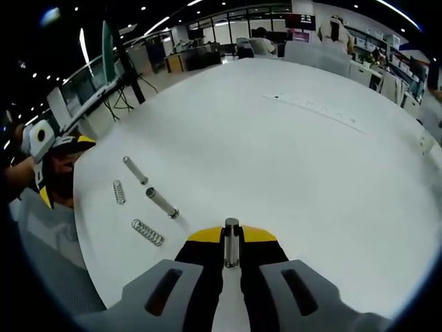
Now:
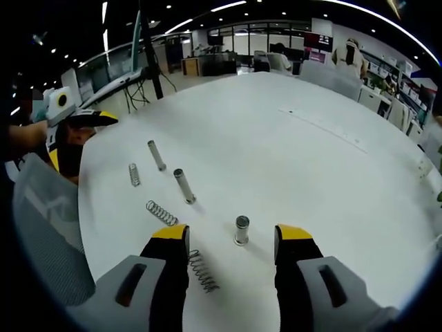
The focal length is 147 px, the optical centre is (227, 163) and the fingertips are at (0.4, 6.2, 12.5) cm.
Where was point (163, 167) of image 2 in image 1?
[145, 180]
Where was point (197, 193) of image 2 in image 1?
[179, 205]
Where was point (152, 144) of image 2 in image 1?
[128, 159]
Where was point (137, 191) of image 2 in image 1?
[123, 209]
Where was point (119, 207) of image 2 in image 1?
[109, 229]
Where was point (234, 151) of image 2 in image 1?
[218, 150]
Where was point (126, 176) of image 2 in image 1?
[112, 194]
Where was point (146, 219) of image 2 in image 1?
[135, 239]
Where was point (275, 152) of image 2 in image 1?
[262, 145]
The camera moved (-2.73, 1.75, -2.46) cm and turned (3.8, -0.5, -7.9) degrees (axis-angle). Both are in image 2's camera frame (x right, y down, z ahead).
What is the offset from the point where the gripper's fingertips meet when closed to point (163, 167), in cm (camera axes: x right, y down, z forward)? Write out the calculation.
Match in image 1: (145, 180)
Lens distortion: too large to triangulate
Estimated depth ≈ 24.4 cm
Right of the camera ≈ -11.4 cm
Down from the camera ≈ 0.7 cm
From the fingertips = (right, down, depth) - fingertips = (-11.4, 0.7, 24.4) - (0.4, 6.2, 12.5) = (-11.8, -5.5, 11.9) cm
Between the fingers? no
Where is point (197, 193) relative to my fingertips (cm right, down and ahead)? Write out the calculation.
Match in image 1: (179, 205)
Lens distortion: too large to triangulate
Estimated depth ≈ 20.5 cm
Right of the camera = (x - centre x) * depth / focal length = (197 - 227) * 20.5 / 147 = -4.2 cm
Down from the camera = (y - centre y) * depth / focal length = (193 - 163) * 20.5 / 147 = 4.2 cm
From the fingertips = (right, down, depth) - fingertips = (-4.2, 4.2, 20.5) - (0.4, 6.2, 12.5) = (-4.6, -2.0, 8.0) cm
Between the fingers? no
